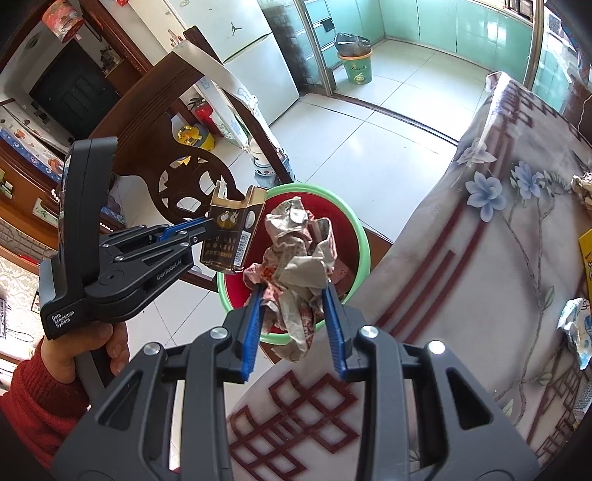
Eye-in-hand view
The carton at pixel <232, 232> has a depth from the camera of 21.9 cm.
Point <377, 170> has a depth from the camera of 109.8 cm.
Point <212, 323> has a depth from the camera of 106.8 cm.
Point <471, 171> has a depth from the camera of 20.6 cm.
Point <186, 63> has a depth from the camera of 27.8 cm.
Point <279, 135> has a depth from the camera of 144.4 cm.
